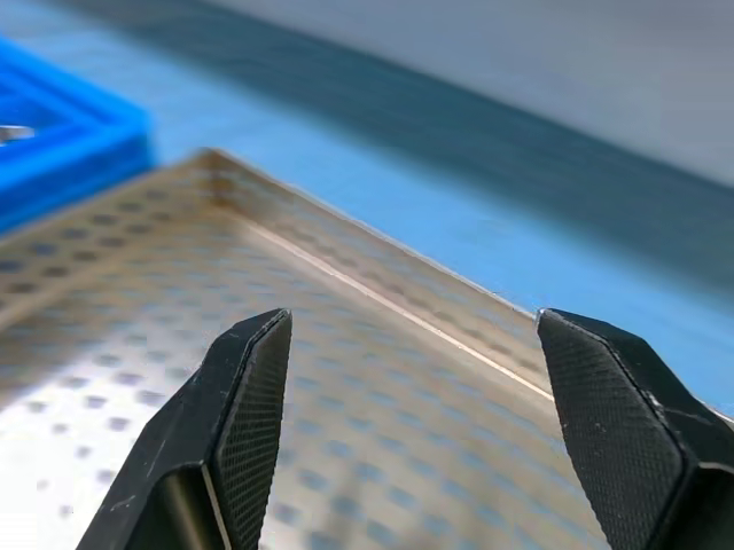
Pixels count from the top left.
**What's the distance from my viewpoint to point [49, 198]? (in centimetres) Tell me briefly.**
The scene depth at point [49, 198] is 21.8 centimeters.

**Which is further off, point [104, 448] or point [224, 291]? Answer in a sentence.**
In terms of distance to the camera, between point [104, 448] and point [224, 291] the larger belongs to point [224, 291].

**Of point [63, 134] and point [453, 449], which lies nearer to the camera? Answer in a sentence.**
Of point [63, 134] and point [453, 449], the camera is closer to point [453, 449].

